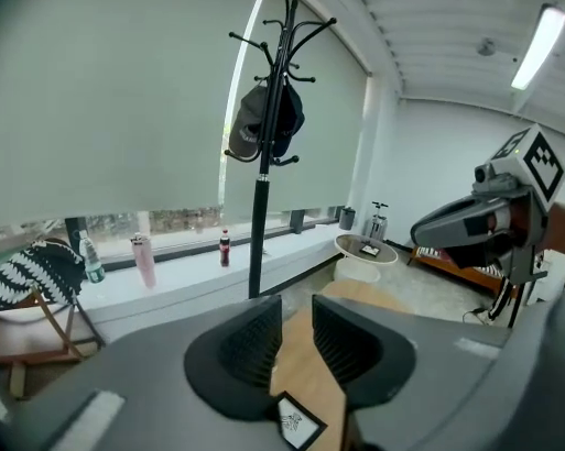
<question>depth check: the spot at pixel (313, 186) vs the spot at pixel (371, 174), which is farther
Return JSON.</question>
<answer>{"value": "spot at pixel (371, 174)"}</answer>
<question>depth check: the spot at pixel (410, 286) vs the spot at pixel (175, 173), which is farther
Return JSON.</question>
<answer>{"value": "spot at pixel (410, 286)"}</answer>
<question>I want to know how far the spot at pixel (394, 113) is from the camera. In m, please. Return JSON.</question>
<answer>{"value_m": 2.09}</answer>
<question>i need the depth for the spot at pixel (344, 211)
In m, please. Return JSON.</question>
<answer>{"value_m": 2.06}</answer>
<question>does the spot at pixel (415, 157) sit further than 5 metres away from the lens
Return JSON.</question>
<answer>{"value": false}</answer>
